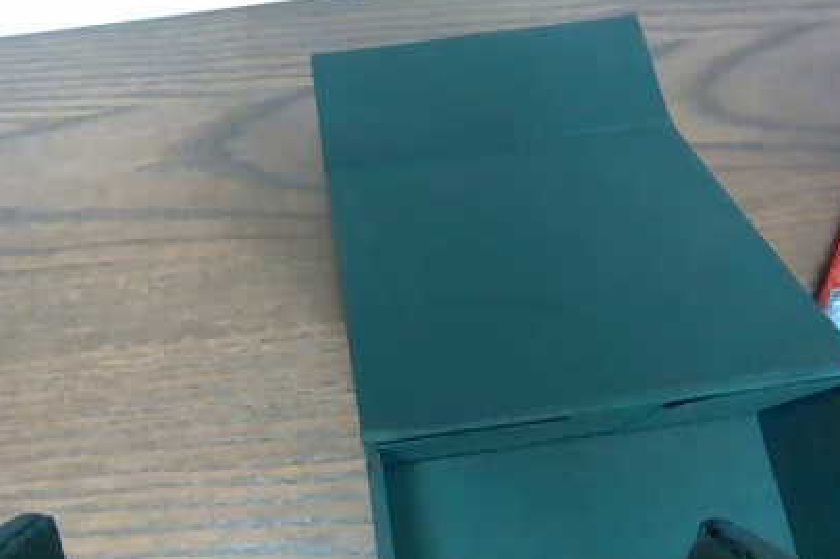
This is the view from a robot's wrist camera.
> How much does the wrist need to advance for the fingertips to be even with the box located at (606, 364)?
approx. 16.5 centimeters
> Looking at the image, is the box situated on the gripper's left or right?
right
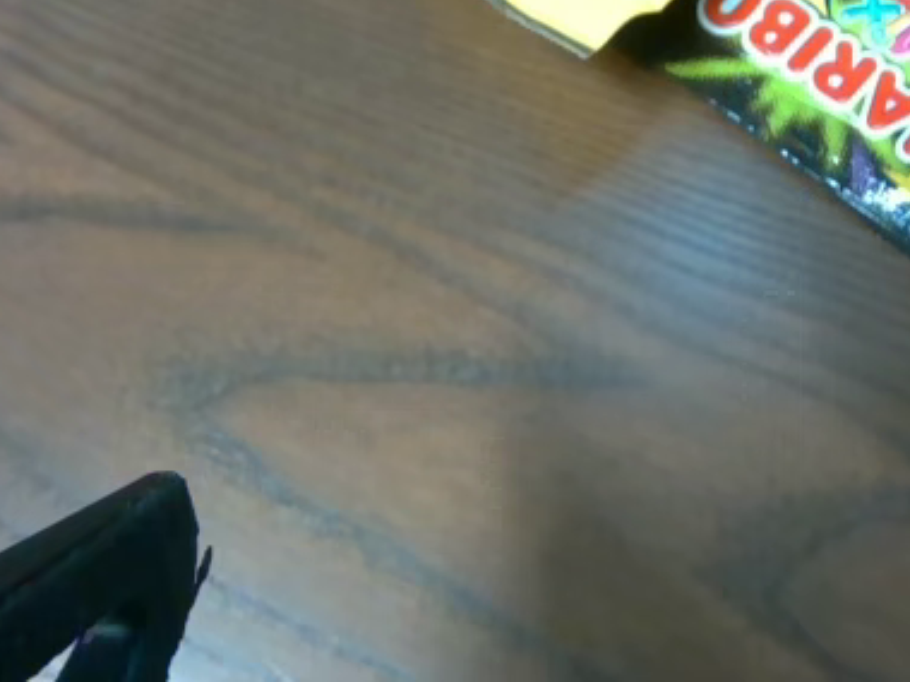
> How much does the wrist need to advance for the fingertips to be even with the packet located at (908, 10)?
approx. 17.3 centimeters
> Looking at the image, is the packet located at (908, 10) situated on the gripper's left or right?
right
